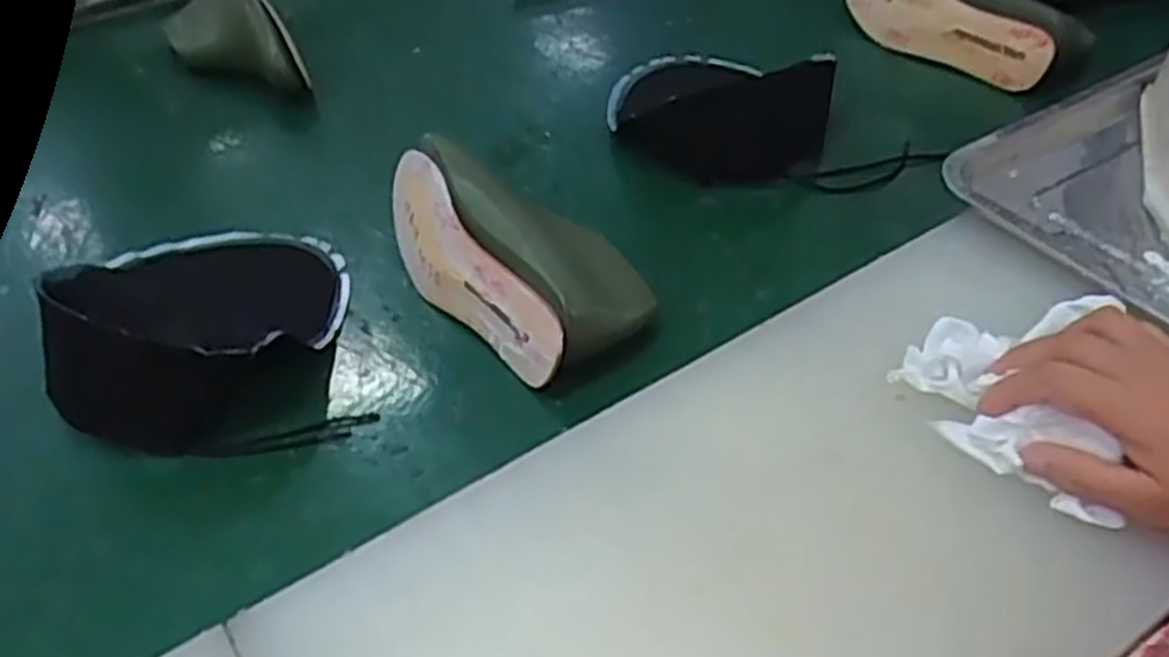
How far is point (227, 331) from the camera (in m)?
0.56
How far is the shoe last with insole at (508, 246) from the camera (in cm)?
63.6
